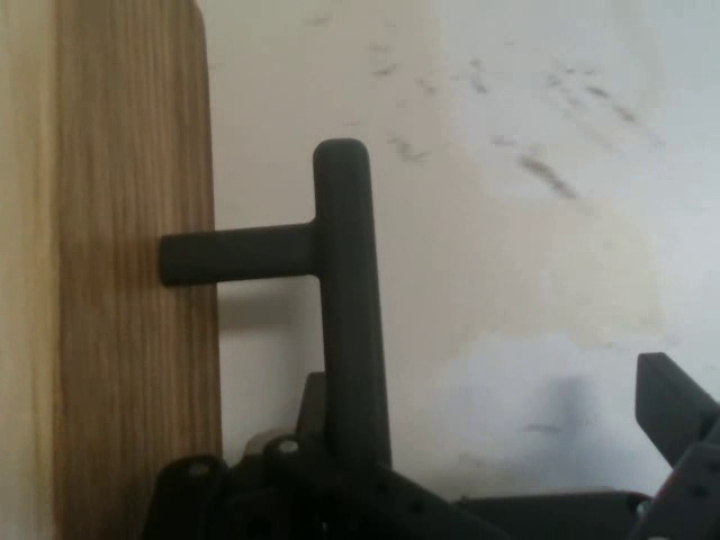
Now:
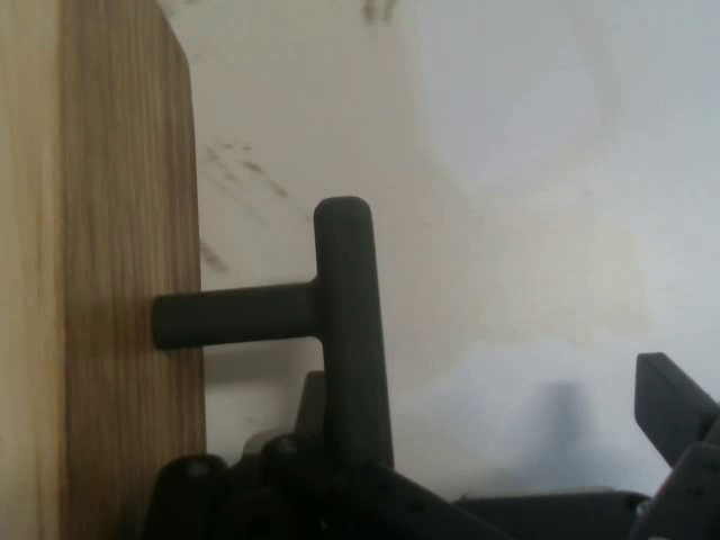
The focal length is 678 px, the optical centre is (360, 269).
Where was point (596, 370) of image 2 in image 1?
out of view
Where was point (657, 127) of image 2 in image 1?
out of view
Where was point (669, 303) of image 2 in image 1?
out of view
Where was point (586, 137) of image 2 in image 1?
out of view
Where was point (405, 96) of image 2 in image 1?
out of view
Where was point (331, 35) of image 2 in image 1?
out of view
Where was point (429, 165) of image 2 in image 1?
out of view
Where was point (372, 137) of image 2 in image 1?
out of view
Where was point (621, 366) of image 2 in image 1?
out of view
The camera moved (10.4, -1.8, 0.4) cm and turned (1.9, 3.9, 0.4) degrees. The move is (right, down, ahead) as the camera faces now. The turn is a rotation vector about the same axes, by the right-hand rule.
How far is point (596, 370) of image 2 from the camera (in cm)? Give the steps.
Same point in image 1: out of view, so can't triangulate
Depth ≈ 22.8 cm
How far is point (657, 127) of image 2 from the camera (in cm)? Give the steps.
Same point in image 1: out of view, so can't triangulate
Depth ≈ 24.2 cm
